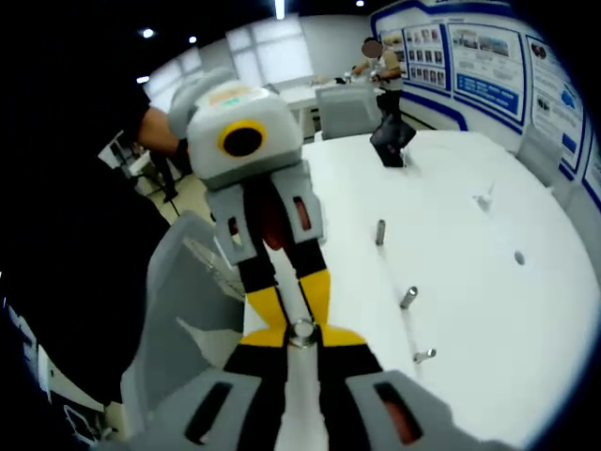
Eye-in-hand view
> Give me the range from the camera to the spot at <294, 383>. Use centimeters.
22.1 cm.
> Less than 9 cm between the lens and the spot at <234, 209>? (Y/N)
N.
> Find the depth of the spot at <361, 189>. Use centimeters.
47.9 cm.
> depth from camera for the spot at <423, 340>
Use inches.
8.7 in.
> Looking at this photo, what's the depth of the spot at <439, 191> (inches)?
16.5 in.
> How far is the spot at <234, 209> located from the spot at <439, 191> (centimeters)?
50.3 cm.
